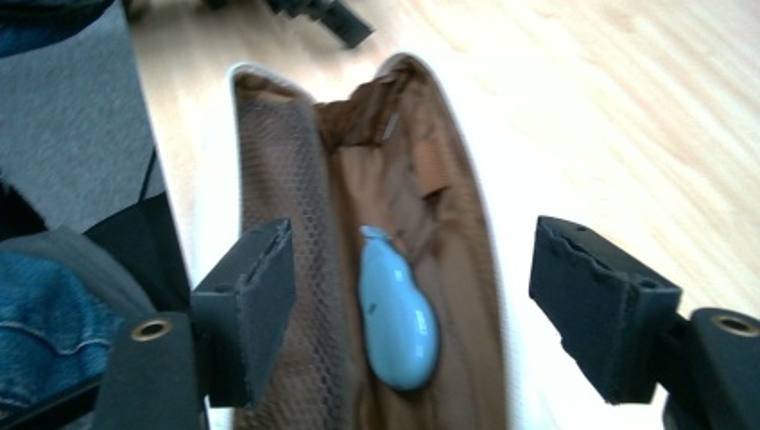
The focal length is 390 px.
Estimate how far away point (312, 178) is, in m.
0.198
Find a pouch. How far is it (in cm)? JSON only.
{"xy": [352, 163], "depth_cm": 26.4}
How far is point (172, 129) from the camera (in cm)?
27.8
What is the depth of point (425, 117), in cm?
18.5
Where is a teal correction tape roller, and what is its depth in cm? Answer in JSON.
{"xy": [397, 310], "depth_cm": 19.4}
